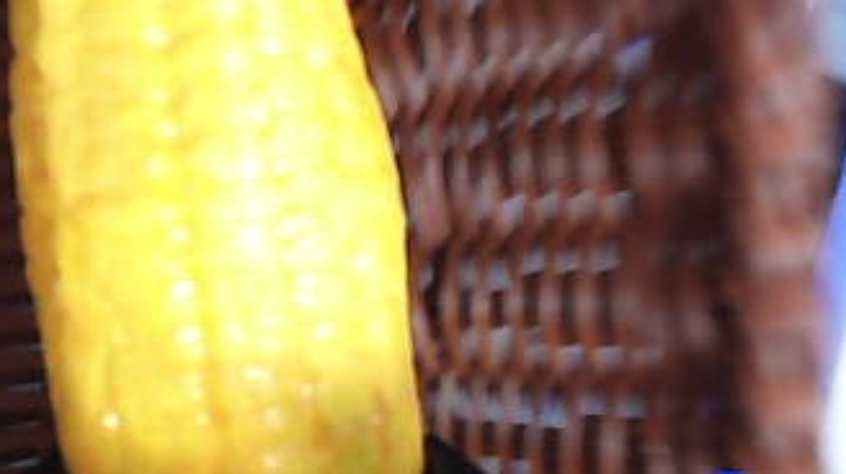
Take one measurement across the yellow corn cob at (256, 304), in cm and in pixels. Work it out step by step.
Actual span ≈ 3.7 cm
Opposite edges: (40, 331), (408, 286)
Apparent span = √((408 − 40)² + (331 − 286)²) = 371 px
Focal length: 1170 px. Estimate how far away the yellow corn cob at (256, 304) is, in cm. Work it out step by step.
Depth = focal length × actual span ÷ apparent span = 1170 × 3.7 ÷ 371 = 11.7 cm
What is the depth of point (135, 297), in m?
0.108
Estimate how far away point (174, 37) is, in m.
0.109
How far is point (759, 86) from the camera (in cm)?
16.7
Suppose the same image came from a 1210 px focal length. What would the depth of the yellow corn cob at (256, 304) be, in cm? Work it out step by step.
Depth = focal length × actual span ÷ apparent span = 1210 × 3.7 ÷ 371 = 12.1 cm
